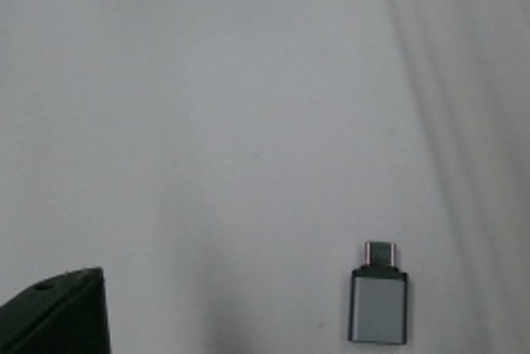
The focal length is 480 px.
object length the small dark adapter at <377, 282>:
27 mm
the small dark adapter at <377, 282> width estimate:
13 mm
